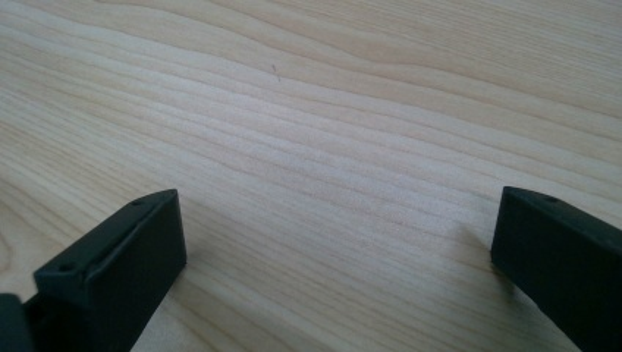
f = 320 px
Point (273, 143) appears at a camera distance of 13 centimetres.
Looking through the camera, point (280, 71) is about 15 centimetres away.
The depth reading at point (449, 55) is 15 centimetres.
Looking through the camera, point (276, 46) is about 15 centimetres away.
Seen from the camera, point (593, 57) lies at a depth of 14 centimetres.
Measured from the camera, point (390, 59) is 15 centimetres away.
